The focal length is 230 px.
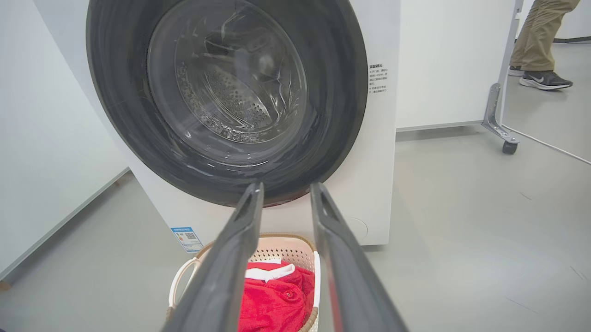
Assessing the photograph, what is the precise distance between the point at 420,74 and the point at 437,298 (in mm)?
863

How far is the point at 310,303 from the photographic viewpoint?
1.546ft

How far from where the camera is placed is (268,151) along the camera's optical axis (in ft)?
1.64

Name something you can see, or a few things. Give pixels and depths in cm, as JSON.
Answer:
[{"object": "basket", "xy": [281, 251], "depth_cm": 56.6}]

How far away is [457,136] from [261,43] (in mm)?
1118

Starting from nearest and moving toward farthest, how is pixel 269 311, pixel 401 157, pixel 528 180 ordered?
pixel 269 311 < pixel 528 180 < pixel 401 157

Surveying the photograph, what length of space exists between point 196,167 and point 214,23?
0.28 metres

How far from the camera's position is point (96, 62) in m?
0.40

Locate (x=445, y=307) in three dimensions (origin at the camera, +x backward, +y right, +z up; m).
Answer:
(-0.484, 0.326, -0.270)

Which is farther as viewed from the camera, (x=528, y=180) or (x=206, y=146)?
(x=528, y=180)

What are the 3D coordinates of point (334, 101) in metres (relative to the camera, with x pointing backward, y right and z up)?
(-0.409, 0.070, 0.147)

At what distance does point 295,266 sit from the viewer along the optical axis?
0.55m

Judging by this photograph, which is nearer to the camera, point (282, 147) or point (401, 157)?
point (282, 147)

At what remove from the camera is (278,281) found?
0.51 meters

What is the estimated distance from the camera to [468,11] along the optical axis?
82.0cm

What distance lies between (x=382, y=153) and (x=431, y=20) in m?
0.74

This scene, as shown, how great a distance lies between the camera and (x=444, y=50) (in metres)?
0.89

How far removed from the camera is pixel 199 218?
2.061 ft
